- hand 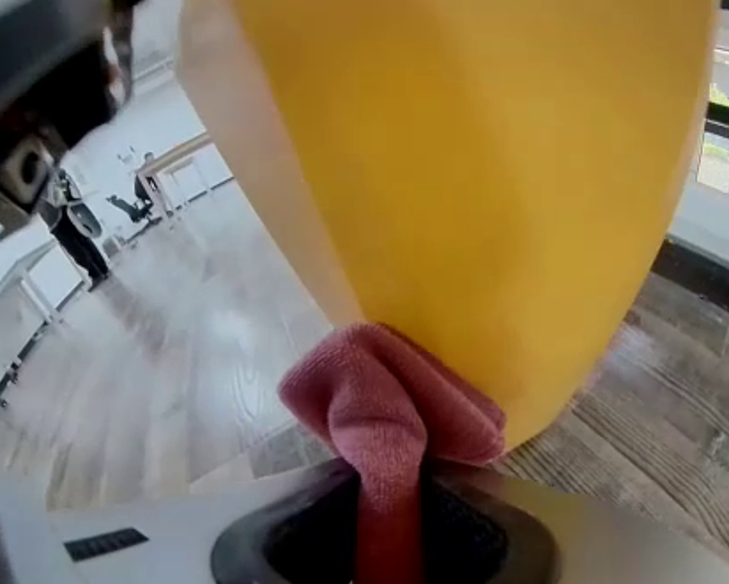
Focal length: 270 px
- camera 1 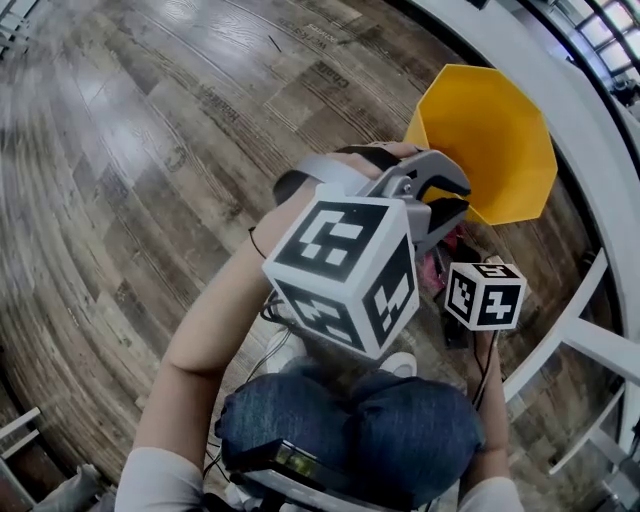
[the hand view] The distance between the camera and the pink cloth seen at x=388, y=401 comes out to 88 millimetres.
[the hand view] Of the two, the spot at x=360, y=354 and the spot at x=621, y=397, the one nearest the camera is the spot at x=360, y=354.
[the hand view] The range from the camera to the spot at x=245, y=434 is 292 millimetres.
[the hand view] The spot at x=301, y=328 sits 427 millimetres from the camera.
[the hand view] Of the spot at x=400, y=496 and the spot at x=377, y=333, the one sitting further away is the spot at x=377, y=333.
